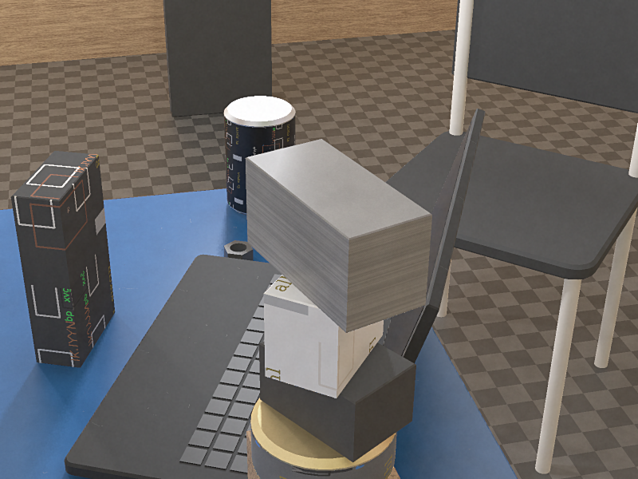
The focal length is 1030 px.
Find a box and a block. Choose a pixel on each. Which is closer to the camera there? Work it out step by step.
Box: at (64, 256), depth ≈ 80.8 cm
Block: at (338, 233), depth ≈ 48.0 cm
Depths: 48.0 < 80.8
Closer to the camera: block
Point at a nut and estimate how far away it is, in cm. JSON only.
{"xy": [238, 251], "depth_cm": 102.2}
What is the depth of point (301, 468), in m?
0.565
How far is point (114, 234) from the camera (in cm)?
105.7
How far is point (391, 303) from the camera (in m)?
0.507
